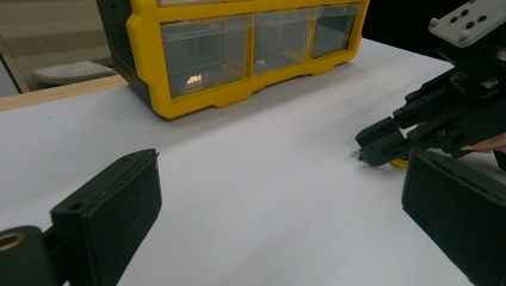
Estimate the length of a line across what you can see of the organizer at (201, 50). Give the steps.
Physical size ≈ 39.2 cm
Edge pixels: (112, 58), (350, 58)
Size in the image = 350 − 112 = 238 px
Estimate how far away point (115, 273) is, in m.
0.063
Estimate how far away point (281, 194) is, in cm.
22.2
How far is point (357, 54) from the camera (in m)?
0.543
